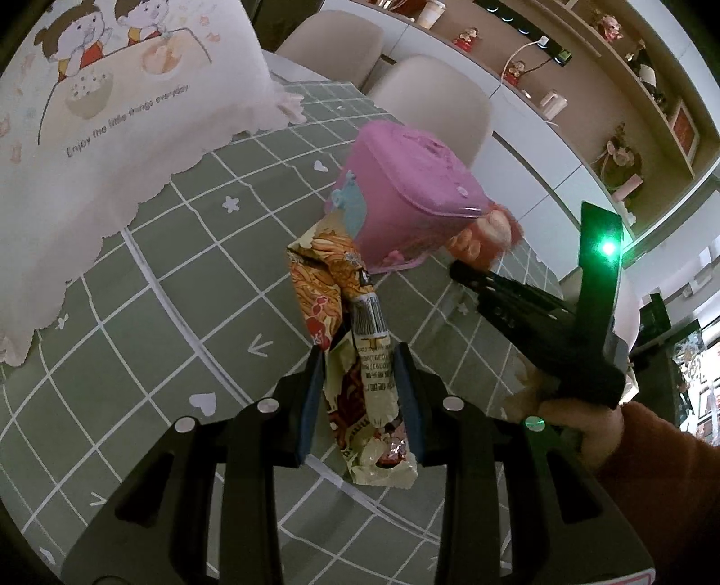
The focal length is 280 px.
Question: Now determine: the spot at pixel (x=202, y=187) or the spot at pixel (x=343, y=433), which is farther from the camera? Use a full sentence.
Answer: Of the pair the spot at pixel (x=202, y=187) and the spot at pixel (x=343, y=433), the one farther out is the spot at pixel (x=202, y=187).

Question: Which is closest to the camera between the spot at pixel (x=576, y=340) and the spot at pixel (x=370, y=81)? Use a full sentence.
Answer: Of the spot at pixel (x=576, y=340) and the spot at pixel (x=370, y=81), the camera is closer to the spot at pixel (x=576, y=340).

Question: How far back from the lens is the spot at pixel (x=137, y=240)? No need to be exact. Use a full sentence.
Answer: From where the picture was taken, the spot at pixel (x=137, y=240) is about 0.14 m away.

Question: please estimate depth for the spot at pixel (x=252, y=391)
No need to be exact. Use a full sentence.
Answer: From the lens, the spot at pixel (x=252, y=391) is about 0.14 m away.

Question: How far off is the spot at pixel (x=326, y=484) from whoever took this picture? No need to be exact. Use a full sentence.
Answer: The spot at pixel (x=326, y=484) is at a depth of 0.13 m.

